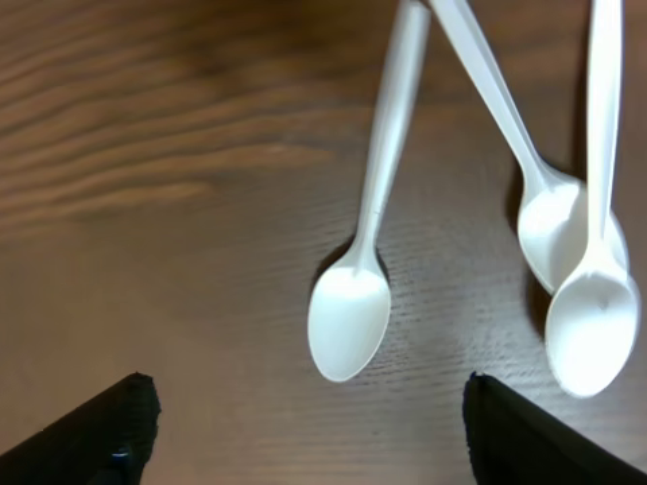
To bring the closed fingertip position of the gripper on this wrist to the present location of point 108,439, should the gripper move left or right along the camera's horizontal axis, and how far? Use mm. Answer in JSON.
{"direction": "left", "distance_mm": 33}

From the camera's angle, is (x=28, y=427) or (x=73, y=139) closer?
(x=73, y=139)

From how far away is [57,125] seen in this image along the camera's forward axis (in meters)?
0.20

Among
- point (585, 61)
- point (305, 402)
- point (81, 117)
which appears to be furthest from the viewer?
point (305, 402)

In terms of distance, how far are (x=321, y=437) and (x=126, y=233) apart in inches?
6.04

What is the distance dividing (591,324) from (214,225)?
0.558 ft

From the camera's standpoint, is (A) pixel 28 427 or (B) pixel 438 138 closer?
(B) pixel 438 138

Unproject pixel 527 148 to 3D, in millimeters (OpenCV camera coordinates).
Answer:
(83, -38, 182)

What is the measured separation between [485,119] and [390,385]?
0.453 ft

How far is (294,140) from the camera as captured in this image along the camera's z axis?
19.4cm

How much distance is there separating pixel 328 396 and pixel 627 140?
18.2cm

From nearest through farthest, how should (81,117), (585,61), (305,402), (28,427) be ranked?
(585,61) → (81,117) → (305,402) → (28,427)

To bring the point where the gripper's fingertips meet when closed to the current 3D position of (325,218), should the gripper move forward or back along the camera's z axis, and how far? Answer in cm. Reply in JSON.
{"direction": "forward", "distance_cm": 10.9}

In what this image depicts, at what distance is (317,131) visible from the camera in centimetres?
19.2

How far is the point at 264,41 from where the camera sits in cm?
18.2

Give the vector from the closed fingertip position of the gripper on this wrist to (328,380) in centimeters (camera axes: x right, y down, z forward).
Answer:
(0.7, 3.9, 13.7)

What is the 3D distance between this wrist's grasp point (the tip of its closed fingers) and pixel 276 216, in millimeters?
122

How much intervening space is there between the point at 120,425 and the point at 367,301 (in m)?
0.14

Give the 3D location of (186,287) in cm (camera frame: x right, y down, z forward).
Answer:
(-7.1, 2.3, 22.4)

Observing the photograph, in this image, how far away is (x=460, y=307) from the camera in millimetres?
212

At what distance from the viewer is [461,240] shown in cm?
20.1

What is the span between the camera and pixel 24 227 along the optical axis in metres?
0.22

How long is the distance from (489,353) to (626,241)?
7.8 centimetres

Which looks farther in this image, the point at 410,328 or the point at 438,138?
the point at 410,328

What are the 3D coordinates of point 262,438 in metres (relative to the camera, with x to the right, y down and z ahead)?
(-0.036, 0.113, 0.250)

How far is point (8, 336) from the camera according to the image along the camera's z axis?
24.7 cm

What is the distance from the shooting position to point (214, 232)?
0.696 feet
